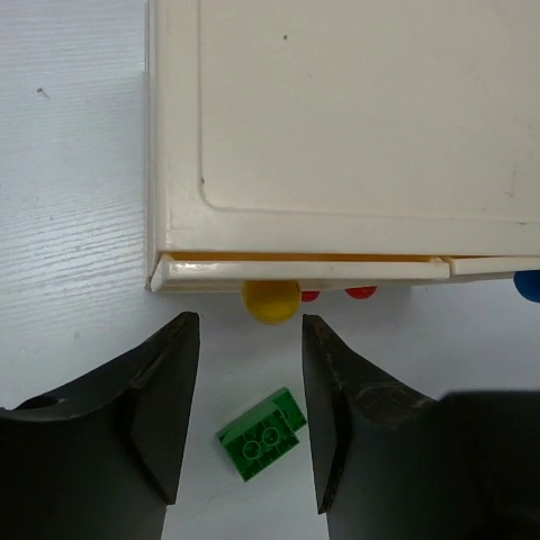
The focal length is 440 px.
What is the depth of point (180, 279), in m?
0.101
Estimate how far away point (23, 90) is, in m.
0.312
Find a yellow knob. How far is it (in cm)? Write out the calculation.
Position in the image: (271, 303)
Opposite edges: (244, 303), (299, 303)
Size in pixels = 299 - 244 = 55 px
Actual size ≈ 1.8 cm
Distance from the camera = focal length × actual size / size in pixels = 440 × 1.8 / 55 = 14.4 cm
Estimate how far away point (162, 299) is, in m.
0.329
